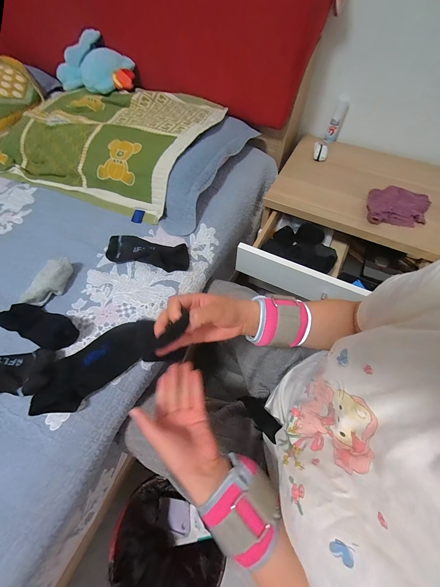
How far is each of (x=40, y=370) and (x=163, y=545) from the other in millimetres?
586

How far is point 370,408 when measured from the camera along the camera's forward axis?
207mm

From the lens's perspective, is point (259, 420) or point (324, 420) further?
point (259, 420)

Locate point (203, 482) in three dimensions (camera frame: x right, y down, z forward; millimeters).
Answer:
(-20, 227, 279)

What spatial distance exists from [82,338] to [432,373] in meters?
0.48

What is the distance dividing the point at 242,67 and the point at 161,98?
36.2 cm

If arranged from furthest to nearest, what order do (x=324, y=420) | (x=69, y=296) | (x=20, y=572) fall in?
(x=69, y=296), (x=20, y=572), (x=324, y=420)

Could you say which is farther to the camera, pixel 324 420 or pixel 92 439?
pixel 92 439

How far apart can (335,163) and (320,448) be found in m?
0.80

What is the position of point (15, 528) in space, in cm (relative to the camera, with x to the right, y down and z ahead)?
(-27.9, 31.9, 31.5)

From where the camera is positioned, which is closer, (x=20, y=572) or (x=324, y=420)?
(x=324, y=420)

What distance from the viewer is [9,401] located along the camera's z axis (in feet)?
1.24

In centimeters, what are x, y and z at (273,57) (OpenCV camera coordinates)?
(16.5, -72.2, 70.8)

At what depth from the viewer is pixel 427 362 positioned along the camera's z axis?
18.0 cm

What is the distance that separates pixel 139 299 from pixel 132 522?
599 mm

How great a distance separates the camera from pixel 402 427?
17.7cm

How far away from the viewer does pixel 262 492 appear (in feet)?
0.92

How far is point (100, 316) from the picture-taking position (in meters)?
0.45

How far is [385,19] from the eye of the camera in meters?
0.52

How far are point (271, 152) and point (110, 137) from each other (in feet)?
1.63

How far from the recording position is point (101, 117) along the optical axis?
2.076 ft

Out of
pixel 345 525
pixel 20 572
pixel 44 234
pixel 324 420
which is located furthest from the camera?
pixel 44 234

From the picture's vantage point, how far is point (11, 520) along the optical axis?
31.4 cm
